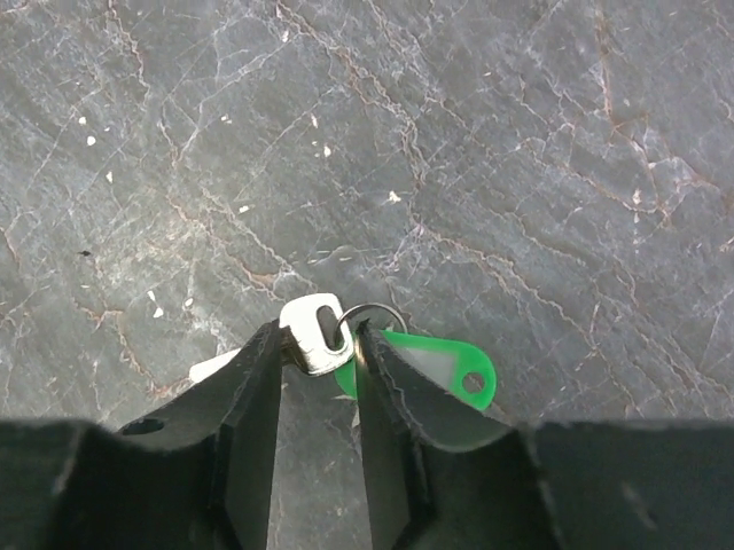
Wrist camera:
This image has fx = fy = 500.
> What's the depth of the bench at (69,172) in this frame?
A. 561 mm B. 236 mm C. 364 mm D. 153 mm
D.
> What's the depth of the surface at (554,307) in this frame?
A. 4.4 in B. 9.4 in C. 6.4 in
C.
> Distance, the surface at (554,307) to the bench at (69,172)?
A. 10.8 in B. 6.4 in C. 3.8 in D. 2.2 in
B.
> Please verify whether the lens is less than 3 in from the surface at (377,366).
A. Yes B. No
B.
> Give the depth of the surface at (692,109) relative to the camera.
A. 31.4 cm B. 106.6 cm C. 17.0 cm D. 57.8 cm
C.
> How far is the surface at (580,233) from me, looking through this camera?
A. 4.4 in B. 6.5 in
B.
